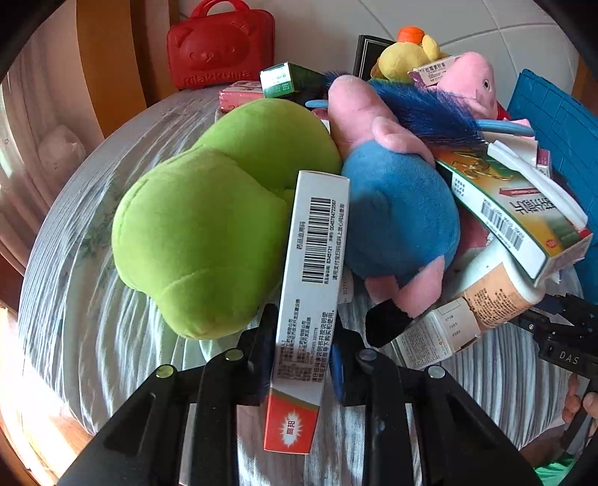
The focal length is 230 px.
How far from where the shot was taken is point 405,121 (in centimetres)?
13.7

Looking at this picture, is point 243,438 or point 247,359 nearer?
point 247,359

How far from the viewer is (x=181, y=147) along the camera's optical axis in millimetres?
273

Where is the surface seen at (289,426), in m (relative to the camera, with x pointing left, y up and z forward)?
(0.004, -0.078, 0.082)

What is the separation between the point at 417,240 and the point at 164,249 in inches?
4.78

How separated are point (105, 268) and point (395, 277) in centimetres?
24.2

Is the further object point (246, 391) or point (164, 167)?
point (164, 167)

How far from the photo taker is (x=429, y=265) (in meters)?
0.106

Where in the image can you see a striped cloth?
[93,317]

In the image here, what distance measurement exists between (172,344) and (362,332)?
0.427 feet

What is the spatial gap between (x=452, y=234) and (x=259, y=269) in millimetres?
101

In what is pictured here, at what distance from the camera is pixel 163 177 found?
94 millimetres

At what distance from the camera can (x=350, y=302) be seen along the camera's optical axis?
15.6 centimetres

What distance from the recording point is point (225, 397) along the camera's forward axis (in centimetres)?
5.4

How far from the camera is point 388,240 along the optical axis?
0.112 meters

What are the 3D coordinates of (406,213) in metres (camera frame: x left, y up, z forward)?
(-0.054, 0.020, 0.106)

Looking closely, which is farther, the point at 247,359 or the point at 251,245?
the point at 251,245

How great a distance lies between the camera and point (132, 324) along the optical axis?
0.441 feet
